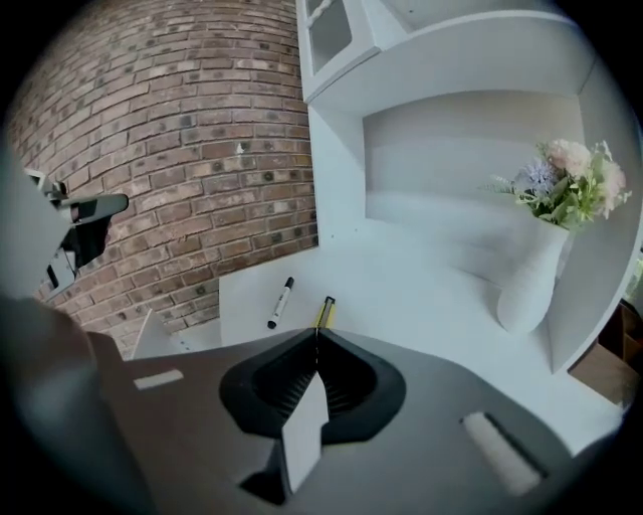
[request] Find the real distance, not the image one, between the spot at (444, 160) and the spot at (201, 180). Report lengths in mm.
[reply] 775 mm.
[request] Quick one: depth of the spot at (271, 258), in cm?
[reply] 62.2 cm.
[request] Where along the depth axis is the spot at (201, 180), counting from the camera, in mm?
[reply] 389 mm.
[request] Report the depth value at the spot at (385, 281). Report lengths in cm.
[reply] 35.0 cm.
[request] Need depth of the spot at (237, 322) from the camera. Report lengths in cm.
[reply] 25.7 cm.
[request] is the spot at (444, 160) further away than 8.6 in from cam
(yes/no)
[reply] Yes.
